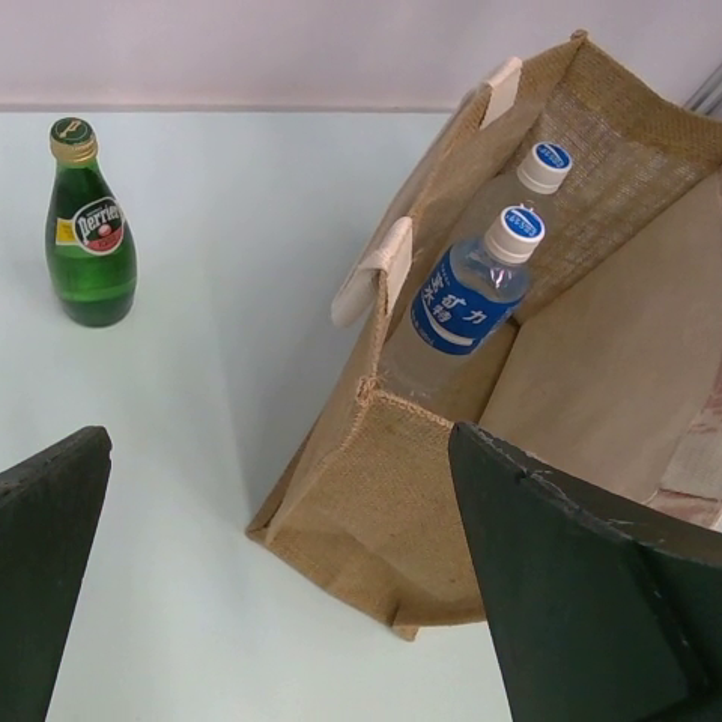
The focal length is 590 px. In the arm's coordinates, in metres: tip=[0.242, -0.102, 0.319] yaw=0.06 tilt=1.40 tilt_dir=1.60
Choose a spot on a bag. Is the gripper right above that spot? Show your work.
Bag: pixel (618, 375)
Going straight down, the gripper lands at: (210, 607)
Offset right in the image ~ 0.260 m
Offset up in the image ~ 0.132 m
Image right, in the arm's axes = (cos(yaw), sin(yaw)) = (cos(0.06), sin(0.06)) = (0.998, 0.060)
Image up, in the arm's axes = (-sin(yaw), cos(yaw)) = (-0.060, 0.998)
Move = offset right * image right + offset up * image up = 0.260 * (0.998, 0.060) + 0.132 * (-0.060, 0.998) = (0.252, 0.147) m
Target = tip + move = (0.242, -0.102) + (0.252, 0.147) = (0.494, 0.045) m
Distance to move = sqrt(0.252**2 + 0.147**2) = 0.292 m
Lined up (within 0.02 m)? 0.292 >= 0.02, so no
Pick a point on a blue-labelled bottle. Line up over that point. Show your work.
Blue-labelled bottle: pixel (479, 282)
Going straight down, the gripper lands at: (210, 607)
Offset right in the image ~ 0.155 m
Offset up in the image ~ 0.178 m
Image right, in the arm's axes = (cos(yaw), sin(yaw)) = (cos(0.06), sin(0.06)) = (0.998, 0.060)
Image up, in the arm's axes = (-sin(yaw), cos(yaw)) = (-0.060, 0.998)
Move = offset right * image right + offset up * image up = 0.155 * (0.998, 0.060) + 0.178 * (-0.060, 0.998) = (0.144, 0.187) m
Target = tip + move = (0.242, -0.102) + (0.144, 0.187) = (0.386, 0.085) m
Distance to move = sqrt(0.144**2 + 0.187**2) = 0.236 m
Already lined up (within 0.02 m)? 0.236 >= 0.02, so no
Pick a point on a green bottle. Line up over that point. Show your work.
Green bottle: pixel (91, 251)
Going straight down, the gripper lands at: (210, 607)
Offset right in the image ~ -0.105 m
Offset up in the image ~ 0.225 m
Image right, in the arm's axes = (cos(yaw), sin(yaw)) = (cos(0.06), sin(0.06)) = (0.998, 0.060)
Image up, in the arm's axes = (-sin(yaw), cos(yaw)) = (-0.060, 0.998)
Move = offset right * image right + offset up * image up = -0.105 * (0.998, 0.060) + 0.225 * (-0.060, 0.998) = (-0.118, 0.218) m
Target = tip + move = (0.242, -0.102) + (-0.118, 0.218) = (0.124, 0.116) m
Distance to move = sqrt((-0.118)**2 + 0.218**2) = 0.248 m
Already lined up (within 0.02 m)? 0.248 >= 0.02, so no
